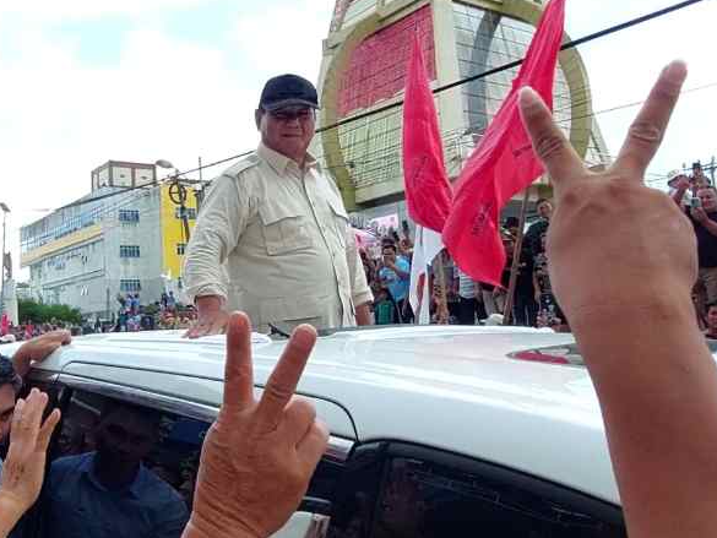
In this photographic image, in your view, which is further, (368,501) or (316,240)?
(316,240)

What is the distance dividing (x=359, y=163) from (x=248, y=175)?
1265 inches

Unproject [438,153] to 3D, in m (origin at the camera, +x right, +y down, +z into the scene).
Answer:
(0.54, -0.81, 5.99)

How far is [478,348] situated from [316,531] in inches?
31.7

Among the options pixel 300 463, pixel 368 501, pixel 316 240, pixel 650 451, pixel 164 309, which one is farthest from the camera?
pixel 164 309

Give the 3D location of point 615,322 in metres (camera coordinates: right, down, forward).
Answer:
(0.24, 0.05, 0.85)

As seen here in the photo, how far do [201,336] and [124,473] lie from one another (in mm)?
714

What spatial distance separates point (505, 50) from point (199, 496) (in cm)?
3609

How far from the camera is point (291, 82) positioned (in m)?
3.55

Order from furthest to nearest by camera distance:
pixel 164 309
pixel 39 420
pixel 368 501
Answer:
pixel 164 309 > pixel 39 420 > pixel 368 501

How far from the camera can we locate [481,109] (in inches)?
1284

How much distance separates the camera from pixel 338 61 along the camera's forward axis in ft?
115

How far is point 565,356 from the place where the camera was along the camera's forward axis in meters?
1.82

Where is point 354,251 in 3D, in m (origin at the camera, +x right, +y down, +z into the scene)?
(-0.03, -0.08, 3.91)

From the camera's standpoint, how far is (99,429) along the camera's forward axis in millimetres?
2147

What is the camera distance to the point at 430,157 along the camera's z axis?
587 cm

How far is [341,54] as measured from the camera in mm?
35068

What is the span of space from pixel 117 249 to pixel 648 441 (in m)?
72.8

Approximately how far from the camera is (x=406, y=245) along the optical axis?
1344 centimetres

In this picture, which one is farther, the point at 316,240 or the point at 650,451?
the point at 316,240

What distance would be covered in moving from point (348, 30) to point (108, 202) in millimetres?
39948

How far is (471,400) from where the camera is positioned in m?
1.35

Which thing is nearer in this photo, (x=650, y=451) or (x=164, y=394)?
(x=650, y=451)
